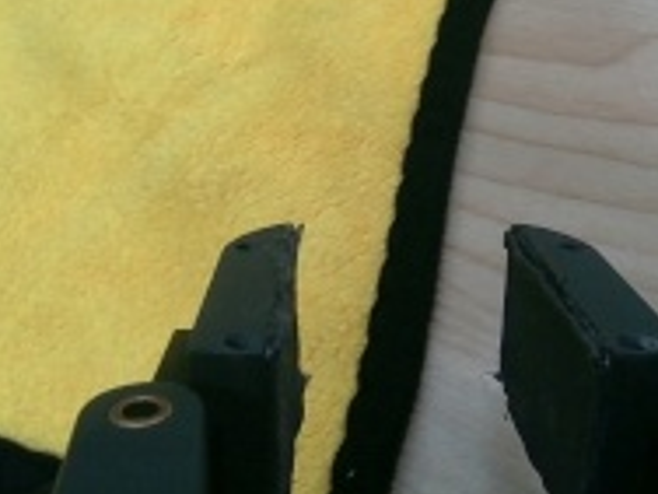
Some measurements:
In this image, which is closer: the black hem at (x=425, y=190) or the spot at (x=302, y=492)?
Going with the spot at (x=302, y=492).
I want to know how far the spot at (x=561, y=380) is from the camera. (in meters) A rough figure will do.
0.08 meters or so.
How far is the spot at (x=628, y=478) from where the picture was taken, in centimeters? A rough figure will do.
The spot at (x=628, y=478) sits about 7 centimeters away.
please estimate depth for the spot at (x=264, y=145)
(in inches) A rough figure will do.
Estimated at 6 inches.
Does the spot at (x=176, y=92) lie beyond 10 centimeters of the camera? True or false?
true
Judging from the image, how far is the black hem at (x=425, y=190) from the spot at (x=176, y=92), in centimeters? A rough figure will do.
Close to 6 centimeters.
